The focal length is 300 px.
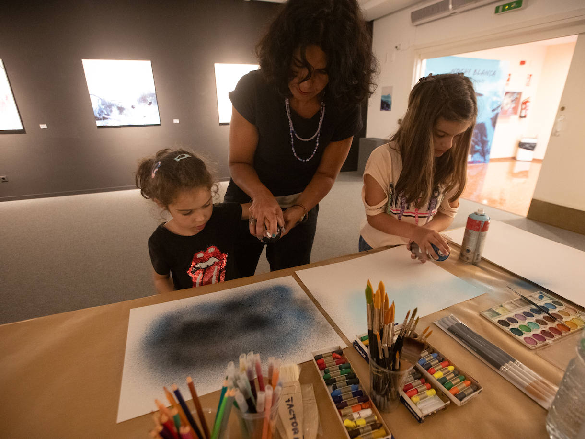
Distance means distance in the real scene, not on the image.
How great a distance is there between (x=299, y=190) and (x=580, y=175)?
306cm

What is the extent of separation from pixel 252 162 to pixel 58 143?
4.11m

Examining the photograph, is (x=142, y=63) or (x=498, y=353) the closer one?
(x=498, y=353)

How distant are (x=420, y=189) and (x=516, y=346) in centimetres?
56

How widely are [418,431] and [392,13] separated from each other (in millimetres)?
5366

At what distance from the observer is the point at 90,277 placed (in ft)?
7.52

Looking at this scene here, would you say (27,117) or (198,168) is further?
(27,117)

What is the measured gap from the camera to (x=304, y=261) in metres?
1.22

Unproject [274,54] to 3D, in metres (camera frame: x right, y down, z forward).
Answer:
(-0.05, -0.47, 0.86)

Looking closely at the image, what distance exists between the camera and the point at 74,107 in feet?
12.9

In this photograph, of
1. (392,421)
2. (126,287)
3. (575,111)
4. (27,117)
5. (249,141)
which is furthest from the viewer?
(27,117)

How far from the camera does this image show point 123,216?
3.46 m

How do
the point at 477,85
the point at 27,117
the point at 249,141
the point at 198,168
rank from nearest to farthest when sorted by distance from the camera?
the point at 198,168, the point at 249,141, the point at 27,117, the point at 477,85

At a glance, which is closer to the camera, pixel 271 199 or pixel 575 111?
pixel 271 199

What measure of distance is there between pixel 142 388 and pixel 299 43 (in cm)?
87

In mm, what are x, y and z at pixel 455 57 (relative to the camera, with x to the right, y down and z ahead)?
(2590, -2581, 4725)

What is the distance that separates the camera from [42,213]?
3.55 m

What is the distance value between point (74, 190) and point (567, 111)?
5.78m

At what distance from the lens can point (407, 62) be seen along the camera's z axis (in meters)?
4.30

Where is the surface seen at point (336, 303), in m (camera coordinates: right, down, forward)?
(0.11, 0.21, 0.76)

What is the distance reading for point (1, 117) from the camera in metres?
3.70

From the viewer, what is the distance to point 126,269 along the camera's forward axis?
2398 millimetres

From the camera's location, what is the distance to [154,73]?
402cm
